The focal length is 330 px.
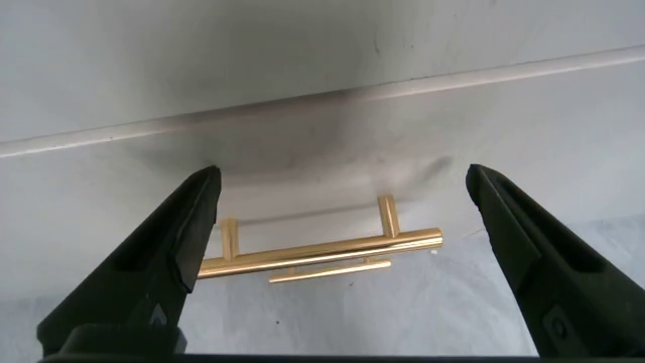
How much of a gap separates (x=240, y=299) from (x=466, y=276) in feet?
1.405

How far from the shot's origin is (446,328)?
1.884ft

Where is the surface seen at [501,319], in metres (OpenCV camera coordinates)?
(0.316, 0.240, 0.570)

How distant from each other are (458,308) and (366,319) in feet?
0.538

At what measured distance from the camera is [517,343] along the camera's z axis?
56.1cm

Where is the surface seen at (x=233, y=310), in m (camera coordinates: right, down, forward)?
(-0.172, 0.250, 0.639)

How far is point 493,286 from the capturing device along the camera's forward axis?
58.2cm

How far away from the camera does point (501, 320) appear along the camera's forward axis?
0.569 meters

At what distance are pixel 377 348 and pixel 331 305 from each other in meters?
0.109

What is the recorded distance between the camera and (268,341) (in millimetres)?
611

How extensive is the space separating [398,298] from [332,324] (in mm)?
130

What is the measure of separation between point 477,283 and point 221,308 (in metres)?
0.485

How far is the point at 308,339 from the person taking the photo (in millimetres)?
599

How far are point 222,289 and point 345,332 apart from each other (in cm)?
25.4

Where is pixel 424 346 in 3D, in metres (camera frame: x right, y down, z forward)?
(0.182, 0.288, 0.572)

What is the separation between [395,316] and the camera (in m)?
0.588

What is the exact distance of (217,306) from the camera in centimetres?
64.7

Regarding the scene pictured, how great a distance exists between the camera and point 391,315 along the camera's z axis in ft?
1.932
